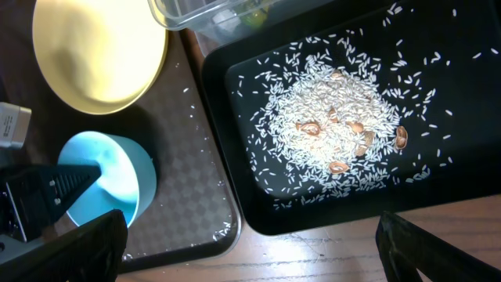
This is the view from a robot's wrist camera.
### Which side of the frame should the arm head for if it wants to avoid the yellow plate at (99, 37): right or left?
Right.

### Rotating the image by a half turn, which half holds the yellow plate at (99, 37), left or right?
Right.

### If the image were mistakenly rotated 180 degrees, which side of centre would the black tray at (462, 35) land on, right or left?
Left.

